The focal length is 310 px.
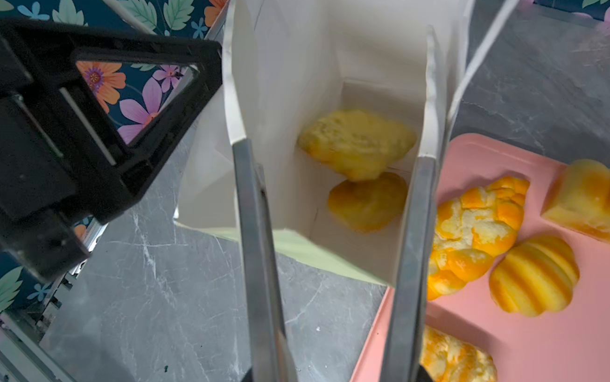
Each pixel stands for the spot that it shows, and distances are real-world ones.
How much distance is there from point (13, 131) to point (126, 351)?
0.458m

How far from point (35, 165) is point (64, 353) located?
1.714 feet

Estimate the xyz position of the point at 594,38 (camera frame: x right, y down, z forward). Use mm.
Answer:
(373, -184, 374)

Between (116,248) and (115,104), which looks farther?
(115,104)

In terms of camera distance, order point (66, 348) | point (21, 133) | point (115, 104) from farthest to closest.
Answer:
point (115, 104) > point (66, 348) > point (21, 133)

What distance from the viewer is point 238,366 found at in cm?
40.0

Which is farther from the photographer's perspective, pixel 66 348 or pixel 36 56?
pixel 66 348

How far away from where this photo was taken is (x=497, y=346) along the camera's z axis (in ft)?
1.048

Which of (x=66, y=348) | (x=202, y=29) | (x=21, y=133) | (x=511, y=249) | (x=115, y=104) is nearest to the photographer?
(x=21, y=133)

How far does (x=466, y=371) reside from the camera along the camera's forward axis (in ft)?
0.933

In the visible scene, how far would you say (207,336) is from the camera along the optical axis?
1.384ft

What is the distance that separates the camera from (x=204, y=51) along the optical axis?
15.5 cm

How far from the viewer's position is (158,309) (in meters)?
0.453

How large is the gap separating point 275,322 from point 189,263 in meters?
0.414

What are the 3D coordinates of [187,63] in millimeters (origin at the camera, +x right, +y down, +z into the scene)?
(-52, -54, 150)

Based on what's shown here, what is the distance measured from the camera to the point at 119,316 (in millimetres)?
469

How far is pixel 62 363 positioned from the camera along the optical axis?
47.4 cm

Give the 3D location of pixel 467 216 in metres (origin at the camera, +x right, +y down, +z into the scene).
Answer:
(0.182, 0.027, 0.333)

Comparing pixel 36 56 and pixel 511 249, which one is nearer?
pixel 36 56

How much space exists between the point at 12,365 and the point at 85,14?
0.482 m

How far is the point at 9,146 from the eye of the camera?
0.087m

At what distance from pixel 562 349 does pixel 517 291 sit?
0.255ft

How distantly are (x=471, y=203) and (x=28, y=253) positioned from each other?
1.180 ft
